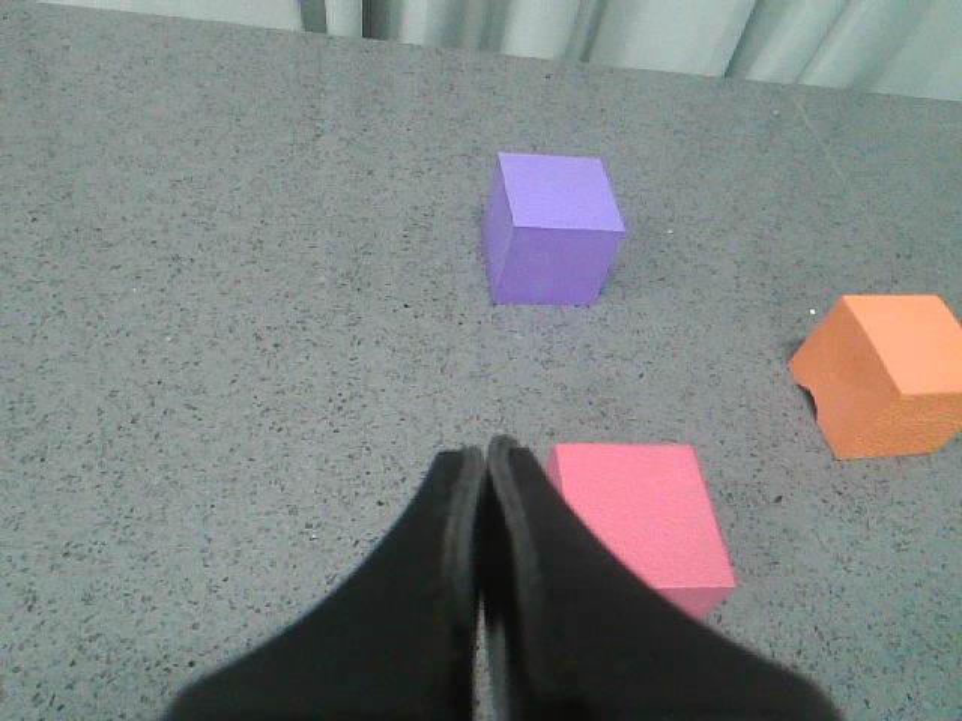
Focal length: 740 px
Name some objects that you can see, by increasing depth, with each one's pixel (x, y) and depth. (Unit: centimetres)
1. pink cube: [650, 505]; 28.3 cm
2. orange cube: [883, 374]; 35.4 cm
3. purple cube: [553, 230]; 37.9 cm

